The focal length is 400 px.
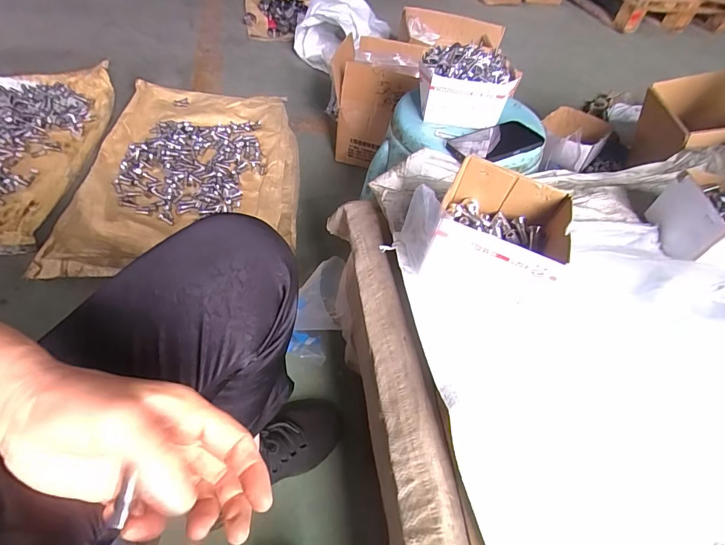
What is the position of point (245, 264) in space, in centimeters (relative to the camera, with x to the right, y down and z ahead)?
(-10.2, -0.7, 35.2)

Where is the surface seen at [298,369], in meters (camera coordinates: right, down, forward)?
(-0.116, 0.175, 0.727)

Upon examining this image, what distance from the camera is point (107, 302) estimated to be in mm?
342

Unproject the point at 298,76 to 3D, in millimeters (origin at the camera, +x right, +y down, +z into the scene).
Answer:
(-266, -818, 1676)

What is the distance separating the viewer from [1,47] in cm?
157.7

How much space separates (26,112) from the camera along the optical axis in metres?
1.185

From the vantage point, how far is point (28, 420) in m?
0.189

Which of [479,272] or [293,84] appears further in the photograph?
[293,84]

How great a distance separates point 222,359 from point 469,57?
0.616 metres

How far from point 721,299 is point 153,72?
1.680 meters

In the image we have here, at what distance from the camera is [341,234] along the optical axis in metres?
0.673

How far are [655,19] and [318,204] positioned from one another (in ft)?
7.482

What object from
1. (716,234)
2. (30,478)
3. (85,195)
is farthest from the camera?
(85,195)

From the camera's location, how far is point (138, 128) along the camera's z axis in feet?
3.845

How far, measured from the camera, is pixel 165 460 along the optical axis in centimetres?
18.5

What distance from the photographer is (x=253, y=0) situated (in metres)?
2.019

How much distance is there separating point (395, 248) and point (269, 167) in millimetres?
757

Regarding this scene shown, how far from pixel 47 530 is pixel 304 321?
406mm

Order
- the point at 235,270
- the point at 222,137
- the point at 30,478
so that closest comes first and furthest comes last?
the point at 30,478, the point at 235,270, the point at 222,137

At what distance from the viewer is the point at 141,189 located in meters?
1.020

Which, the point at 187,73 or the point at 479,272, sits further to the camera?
the point at 187,73

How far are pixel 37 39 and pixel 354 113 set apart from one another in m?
1.499

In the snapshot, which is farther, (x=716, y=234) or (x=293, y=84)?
(x=293, y=84)
